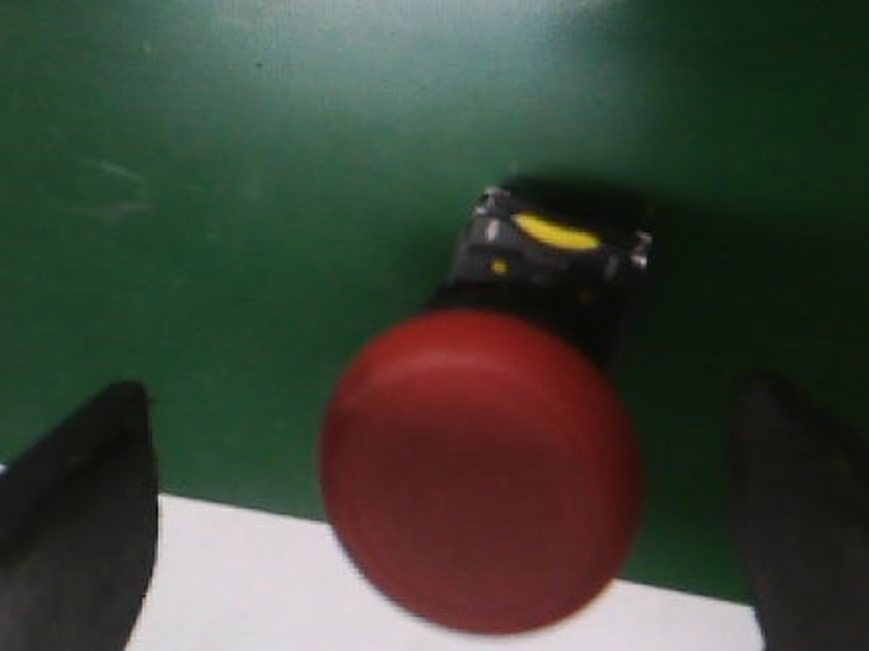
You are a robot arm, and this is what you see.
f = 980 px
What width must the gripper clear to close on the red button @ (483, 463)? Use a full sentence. The span of the red button @ (483, 463) from edge to edge is 0.043 metres.
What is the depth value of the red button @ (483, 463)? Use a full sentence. The range from the camera to the red button @ (483, 463) is 0.125 metres.
